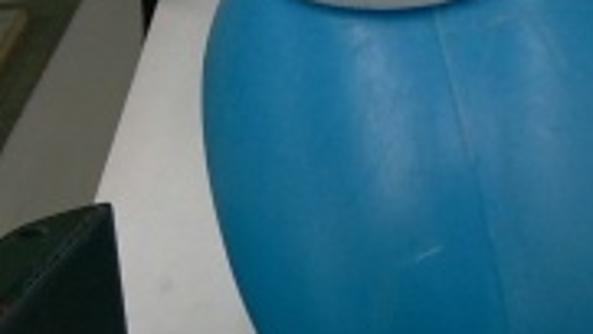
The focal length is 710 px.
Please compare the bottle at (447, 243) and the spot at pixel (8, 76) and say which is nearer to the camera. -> the bottle at (447, 243)
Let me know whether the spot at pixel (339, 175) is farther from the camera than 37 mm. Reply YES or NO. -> YES
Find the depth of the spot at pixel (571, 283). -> 59 mm
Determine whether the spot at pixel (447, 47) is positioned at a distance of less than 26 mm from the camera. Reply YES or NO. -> NO
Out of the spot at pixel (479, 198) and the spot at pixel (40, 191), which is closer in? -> the spot at pixel (479, 198)
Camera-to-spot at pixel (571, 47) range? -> 64 mm
